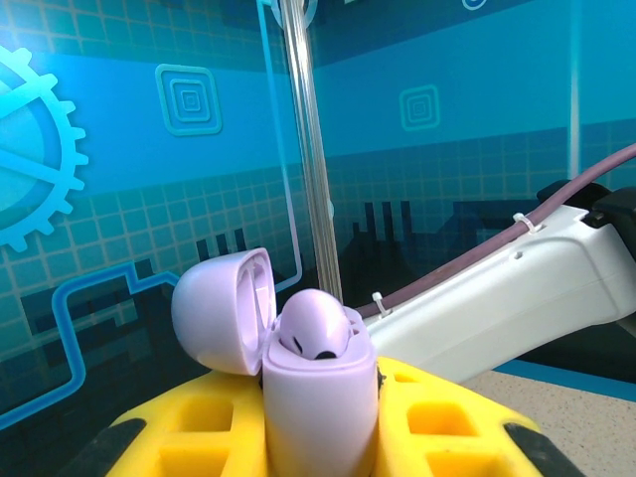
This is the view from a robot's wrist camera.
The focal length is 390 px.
depth of the lavender charging case at pixel (318, 398):
59 millimetres
nearer to lens (the spot at (454, 253) / the lavender earbud at pixel (316, 333)):
the lavender earbud at pixel (316, 333)
the spot at (213, 345) depth value:
63 millimetres
the spot at (435, 197) or the spot at (160, 72) farther away:
the spot at (435, 197)
